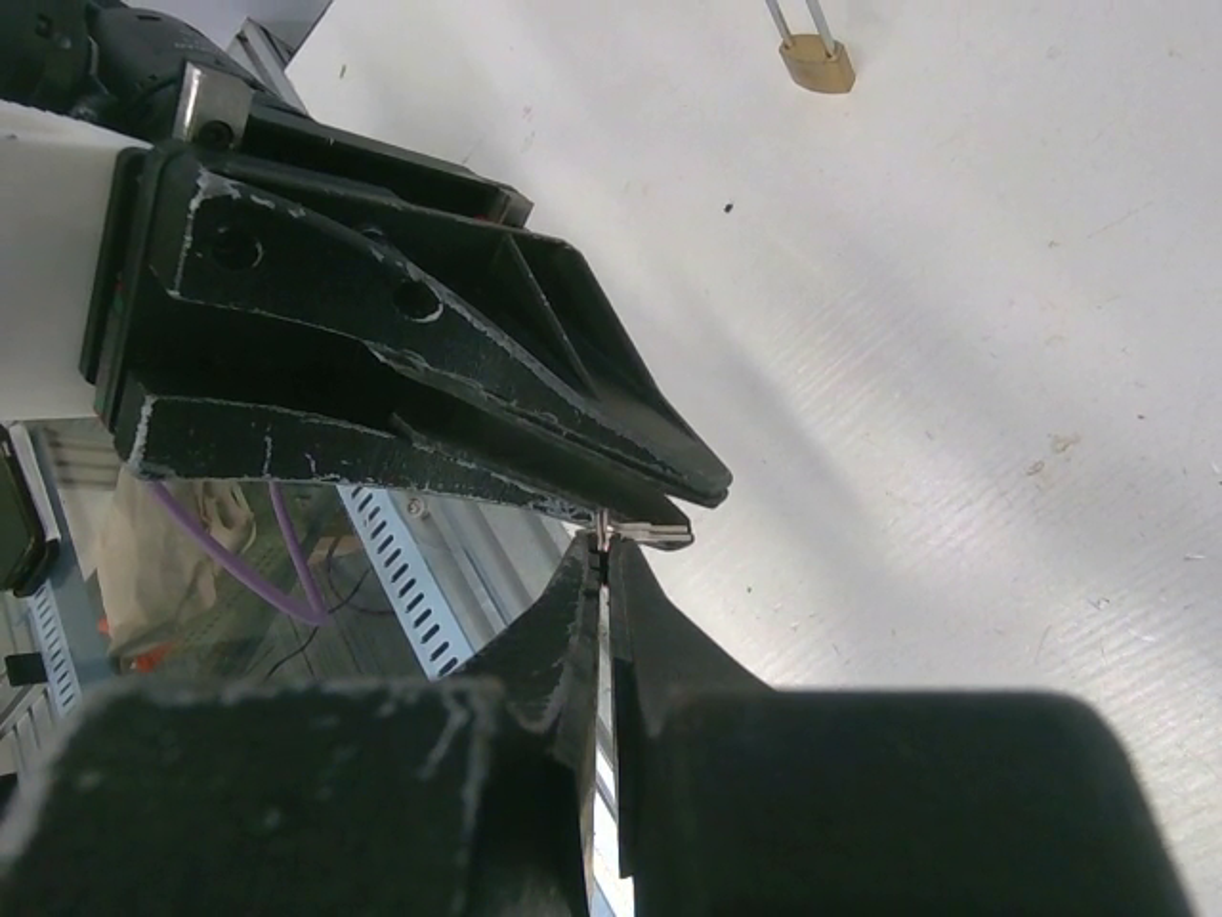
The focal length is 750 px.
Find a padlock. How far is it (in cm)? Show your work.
Location: (816, 58)
Edges: (782, 59), (830, 35)
Apparent size = √((830 − 782)² + (59 − 35)²) = 54 px
Physical size ≈ 2.3 cm
Distance = focal length × physical size ÷ apparent size = 750 × 2.3 ÷ 54 = 31.9 cm
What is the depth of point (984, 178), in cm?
31.4
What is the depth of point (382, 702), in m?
0.034
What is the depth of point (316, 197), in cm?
13.8
